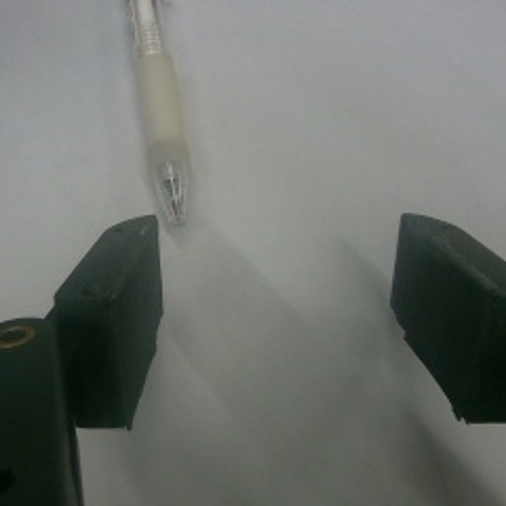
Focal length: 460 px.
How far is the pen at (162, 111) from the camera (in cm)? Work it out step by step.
Real span ~ 1.1 cm
Edges: (142, 114), (179, 109)
Span in pixels = sqrt((179 - 142)**2 + (114 - 109)**2) = 37 px
Distance from the camera = focal length * real span / span in pixels = 460 * 1.1 / 37 = 13.7 cm
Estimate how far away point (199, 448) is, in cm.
9.8
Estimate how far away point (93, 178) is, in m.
0.128
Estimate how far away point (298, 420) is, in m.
0.101
